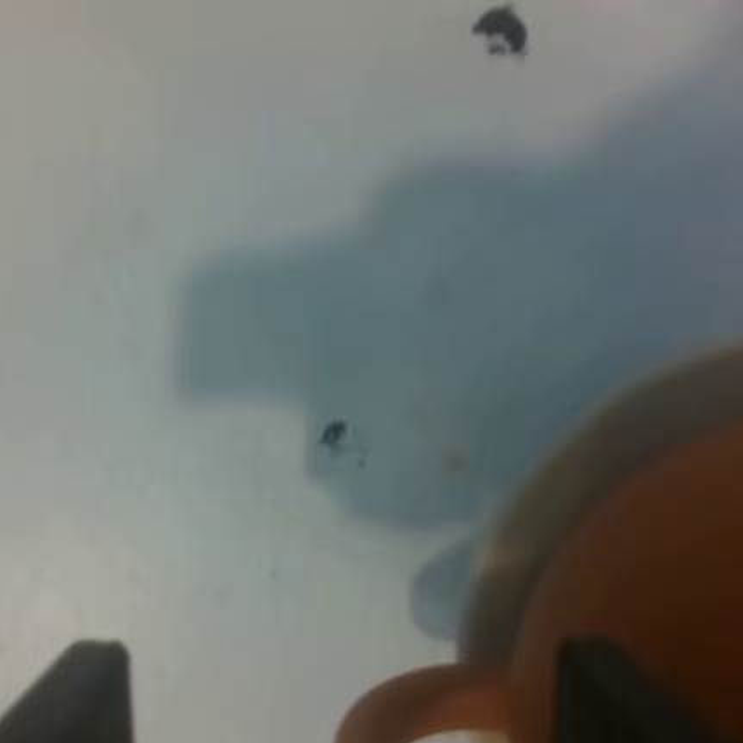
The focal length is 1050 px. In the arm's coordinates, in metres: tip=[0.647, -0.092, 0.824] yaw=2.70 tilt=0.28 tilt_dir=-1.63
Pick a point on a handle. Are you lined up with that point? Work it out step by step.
Handle: at (416, 705)
Spot straight below the gripper: (346, 542)
Gap right in the image ≈ 0.012 m
Gap up in the image ≈ -0.026 m
Image right, in the arm's axes = (cos(yaw), sin(yaw)) = (cos(2.70), sin(2.70)) = (-0.904, 0.427)
Image up, in the arm's axes = (-sin(yaw), cos(yaw)) = (-0.427, -0.904)
Move = gap right × image right + gap up × image up = 0.012 × (-0.904, 0.427) + (-0.026) × (-0.427, -0.904) = (0.000, 0.029) m
New position = tip + move = (0.647, -0.092) + (0.000, 0.029) = (0.647, -0.063) m
Distance to move = √(0.000² + 0.029²) = 0.029 m
Lined up (within 0.02 m)? 0.029 ≥ 0.02, so no
